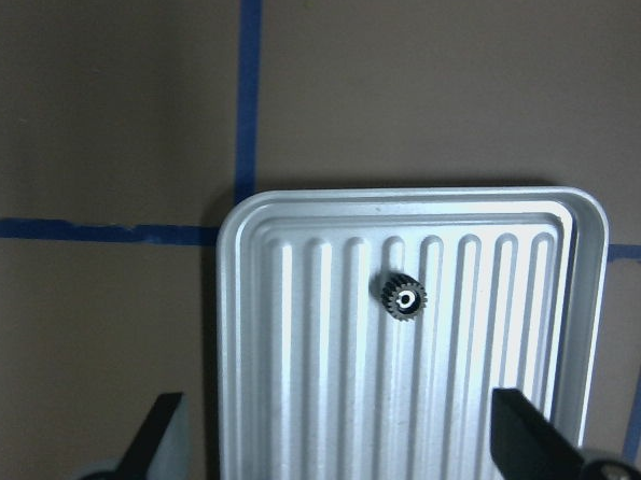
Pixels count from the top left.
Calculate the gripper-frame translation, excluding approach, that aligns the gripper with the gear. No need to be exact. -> 4 centimeters right, then 1 centimeter up
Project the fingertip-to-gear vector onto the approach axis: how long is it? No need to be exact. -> 11 centimeters
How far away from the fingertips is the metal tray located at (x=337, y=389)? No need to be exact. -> 12 centimeters
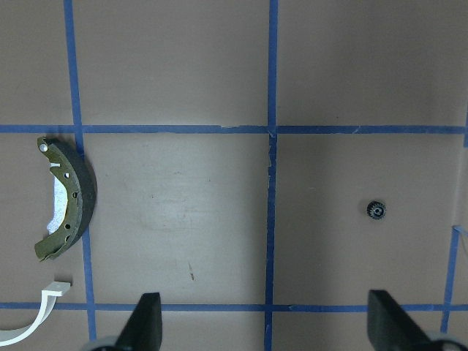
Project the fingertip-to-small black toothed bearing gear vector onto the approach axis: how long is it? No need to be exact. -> 27 centimeters
